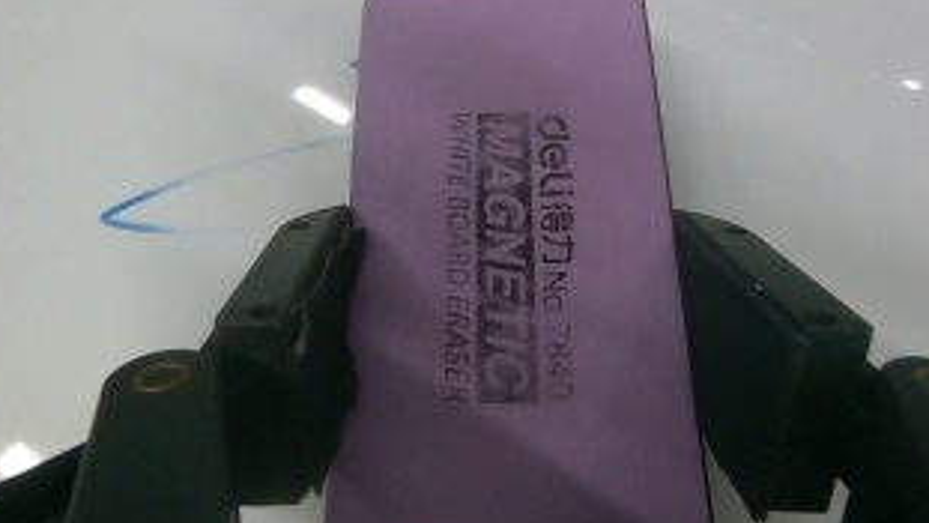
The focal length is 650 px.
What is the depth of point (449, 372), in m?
0.083
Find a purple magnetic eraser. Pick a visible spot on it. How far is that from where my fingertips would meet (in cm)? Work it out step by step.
Where the fingertips would meet: at (495, 264), depth ≈ 11.2 cm
Purple magnetic eraser: at (518, 473), depth ≈ 7.9 cm
Forward = object depth - fingertip depth = 7.9 - 11.2 = -3.3 cm
Right of the fingertips ≈ 0.0 cm
Down from the fingertips ≈ 2.3 cm
Straight-line distance = √(forward² + right² + down²) = √((-3.3)² + 0.0² + 2.3²) = 4.0 cm
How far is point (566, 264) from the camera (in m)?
0.086
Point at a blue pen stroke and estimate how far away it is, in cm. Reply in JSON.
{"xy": [112, 216], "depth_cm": 13.9}
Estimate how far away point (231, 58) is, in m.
0.152
